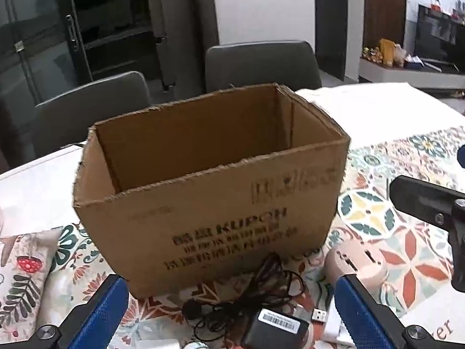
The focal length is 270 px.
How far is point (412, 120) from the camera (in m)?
0.529
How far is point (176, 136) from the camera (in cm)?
31.1
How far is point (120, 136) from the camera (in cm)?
28.7
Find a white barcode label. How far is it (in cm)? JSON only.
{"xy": [267, 316], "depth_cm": 22.1}
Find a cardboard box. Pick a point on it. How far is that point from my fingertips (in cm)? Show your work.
Where the fingertips would meet: pixel (230, 272), depth ≈ 13.1 cm
Cardboard box: pixel (186, 192), depth ≈ 18.9 cm
Ahead = object depth − fingertip depth = 18.9 − 13.1 = 5.8 cm
Right of the fingertips ≈ -3.1 cm
Down from the fingertips ≈ -4.2 cm
Straight-line distance = √(ahead² + right² + down²) = √(5.8² + (-3.1)² + (-4.2)²) = 7.8 cm
